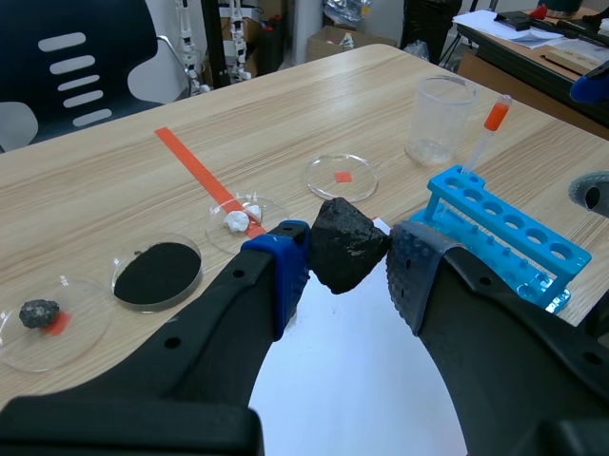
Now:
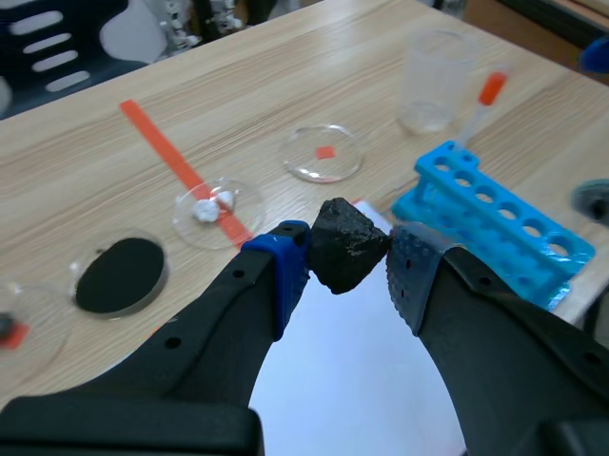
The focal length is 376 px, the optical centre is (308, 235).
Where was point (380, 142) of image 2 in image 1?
[392, 171]
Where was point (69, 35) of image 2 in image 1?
[98, 77]
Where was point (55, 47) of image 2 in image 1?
[85, 86]
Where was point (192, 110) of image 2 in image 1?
[222, 138]
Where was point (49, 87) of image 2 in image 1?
[75, 122]
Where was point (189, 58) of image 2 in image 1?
[215, 96]
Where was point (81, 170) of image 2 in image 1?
[120, 183]
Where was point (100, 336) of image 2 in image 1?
[138, 326]
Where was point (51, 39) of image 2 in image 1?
[83, 79]
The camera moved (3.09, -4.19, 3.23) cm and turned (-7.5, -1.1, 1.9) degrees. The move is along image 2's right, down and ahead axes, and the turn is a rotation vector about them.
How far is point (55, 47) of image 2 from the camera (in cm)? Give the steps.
Match in image 1: (85, 86)
Lens distortion: small
Corrected for the turn = (85, 86) rotated by (7.5, 1.1, -1.9) degrees = (75, 36)
Parallax in x = 75 − 55 = 20 px
Pixels from centre = 75 − 308 = -233 px
Depth = (focal length × move right − pixels from centre × move ahead) ÷ parallax = (376 × 3.09 − (-233) × 3.23) ÷ 20 = (1161.84 − (-752.59)) ÷ 20 = 1914.43 ÷ 20 = 95.7 cm
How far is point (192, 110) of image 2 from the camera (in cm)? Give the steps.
Match in image 1: (222, 138)
Lens distortion: small
Corrected for the turn = (222, 138) rotated by (7.5, 1.1, -1.9) degrees = (222, 87)
Parallax in x = 222 − 192 = 30 px
Pixels from centre = 222 − 308 = -86 px
Depth = (focal length × move right − pixels from centre × move ahead) ÷ parallax = (376 × 3.09 − (-86) × 3.23) ÷ 30 = (1161.84 − (-277.78)) ÷ 30 = 1439.62 ÷ 30 = 48.0 cm
